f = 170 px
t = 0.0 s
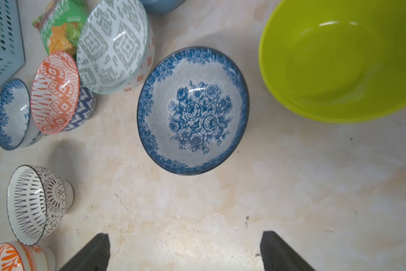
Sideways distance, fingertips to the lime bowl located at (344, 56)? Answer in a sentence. For the fingers to line up with the lime bowl located at (344, 56), the hand should shift 0.144 m to the right.
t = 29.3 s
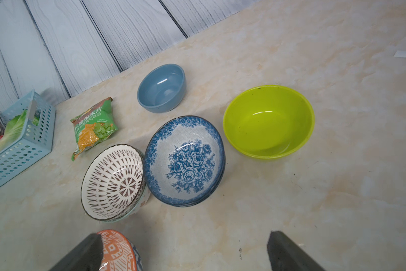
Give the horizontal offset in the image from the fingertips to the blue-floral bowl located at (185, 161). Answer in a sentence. The lateral move that lines the hand up with the blue-floral bowl located at (185, 161) is 0.002 m to the right.
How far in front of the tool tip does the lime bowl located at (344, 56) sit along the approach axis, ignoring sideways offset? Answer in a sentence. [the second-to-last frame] The forward offset of the lime bowl located at (344, 56) from the gripper's fingertips along the tool axis is 0.105 m.
